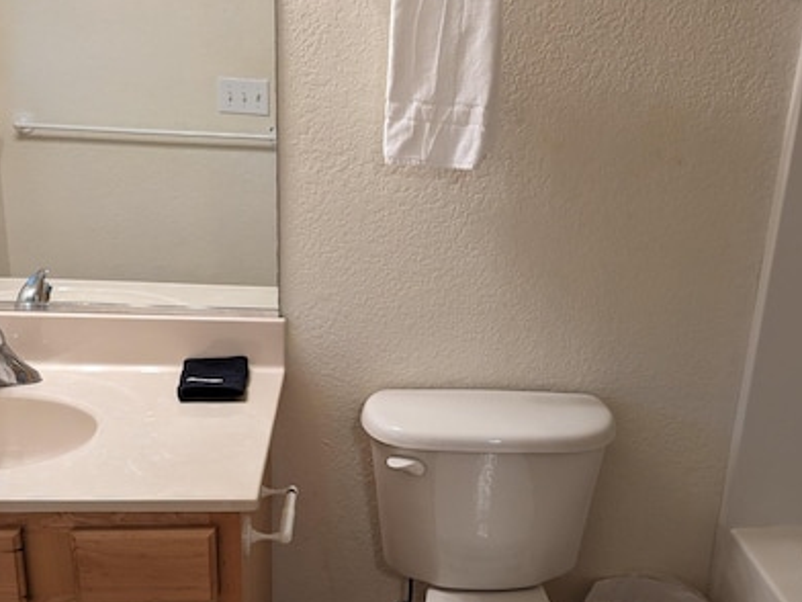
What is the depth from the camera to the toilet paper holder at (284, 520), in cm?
156.4
